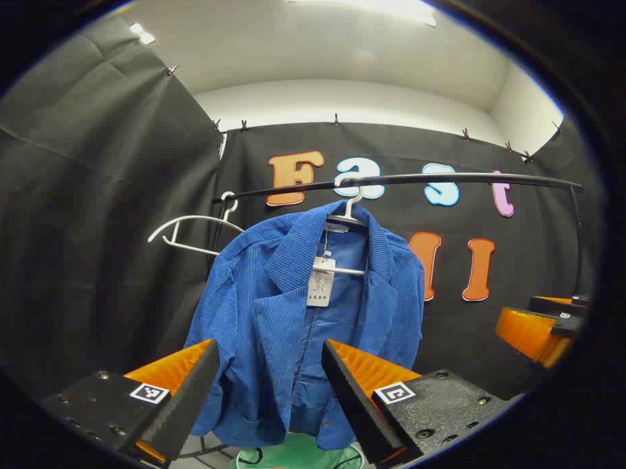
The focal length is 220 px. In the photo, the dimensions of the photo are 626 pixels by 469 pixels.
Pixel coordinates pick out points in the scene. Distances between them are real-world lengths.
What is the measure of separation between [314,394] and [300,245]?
1.207 feet

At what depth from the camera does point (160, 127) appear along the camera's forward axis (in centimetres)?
56.2

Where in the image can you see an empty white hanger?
[187, 231]

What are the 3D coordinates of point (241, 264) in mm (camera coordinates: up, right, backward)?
(-49, -101, -297)

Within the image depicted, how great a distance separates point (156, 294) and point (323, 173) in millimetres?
889

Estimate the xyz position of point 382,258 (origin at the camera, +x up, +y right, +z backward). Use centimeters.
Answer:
(-4.5, 11.5, -34.3)

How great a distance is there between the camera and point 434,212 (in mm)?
827

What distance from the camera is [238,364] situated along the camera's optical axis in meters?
0.233

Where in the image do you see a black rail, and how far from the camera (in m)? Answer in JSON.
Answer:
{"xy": [452, 178], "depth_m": 0.295}

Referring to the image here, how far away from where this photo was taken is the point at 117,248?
0.449 m

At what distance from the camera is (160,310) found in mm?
636

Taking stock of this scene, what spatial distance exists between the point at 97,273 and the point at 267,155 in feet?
3.013

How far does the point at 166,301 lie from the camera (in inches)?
26.41

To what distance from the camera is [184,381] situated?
0.071 meters

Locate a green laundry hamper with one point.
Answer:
(302, 459)

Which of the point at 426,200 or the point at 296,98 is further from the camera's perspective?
the point at 296,98

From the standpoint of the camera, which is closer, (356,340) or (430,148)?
(356,340)

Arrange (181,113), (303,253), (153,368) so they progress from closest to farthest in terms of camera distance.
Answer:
(153,368), (303,253), (181,113)

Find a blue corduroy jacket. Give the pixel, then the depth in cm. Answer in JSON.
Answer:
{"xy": [302, 323], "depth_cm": 27.2}

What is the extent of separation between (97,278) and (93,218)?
0.195 meters

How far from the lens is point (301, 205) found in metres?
0.915
